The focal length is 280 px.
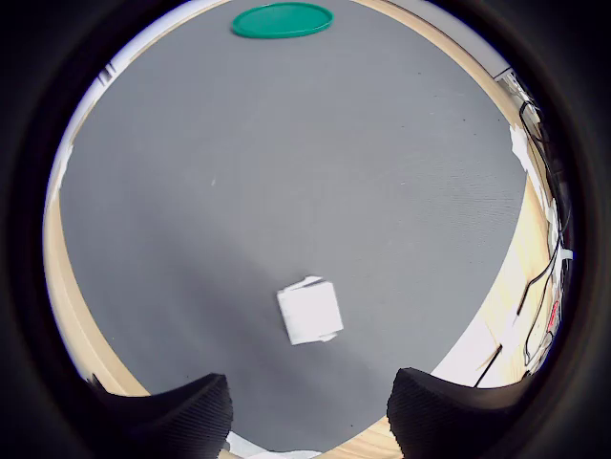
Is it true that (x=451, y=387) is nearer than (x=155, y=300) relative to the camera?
Yes

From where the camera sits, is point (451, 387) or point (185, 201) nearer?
point (451, 387)

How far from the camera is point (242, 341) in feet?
0.391

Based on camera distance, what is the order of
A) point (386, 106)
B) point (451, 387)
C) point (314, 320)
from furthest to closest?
point (386, 106) > point (314, 320) > point (451, 387)

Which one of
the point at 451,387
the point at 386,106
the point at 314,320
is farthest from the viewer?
the point at 386,106

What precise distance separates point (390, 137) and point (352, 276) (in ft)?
0.254

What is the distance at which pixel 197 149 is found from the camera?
0.405 feet

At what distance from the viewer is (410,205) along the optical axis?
0.130 meters

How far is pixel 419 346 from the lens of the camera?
12.6 cm

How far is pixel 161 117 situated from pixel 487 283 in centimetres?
23.5

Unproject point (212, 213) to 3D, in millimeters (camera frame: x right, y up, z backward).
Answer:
(-46, 11, -122)

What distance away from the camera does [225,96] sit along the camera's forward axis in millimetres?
127

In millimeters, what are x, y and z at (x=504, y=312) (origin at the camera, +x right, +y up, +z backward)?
(152, -58, -135)

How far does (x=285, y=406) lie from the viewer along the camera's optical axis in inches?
4.64

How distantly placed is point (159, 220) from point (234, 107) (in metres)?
0.073

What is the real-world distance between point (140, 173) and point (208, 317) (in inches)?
3.56

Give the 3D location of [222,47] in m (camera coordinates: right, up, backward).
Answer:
(-0.063, 0.140, -0.129)

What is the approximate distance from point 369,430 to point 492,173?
199mm

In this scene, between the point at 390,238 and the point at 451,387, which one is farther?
the point at 390,238

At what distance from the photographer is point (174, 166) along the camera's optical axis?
122mm

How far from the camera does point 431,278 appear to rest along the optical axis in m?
0.129

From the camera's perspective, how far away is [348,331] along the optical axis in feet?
0.405

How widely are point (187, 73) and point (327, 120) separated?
4.25 inches
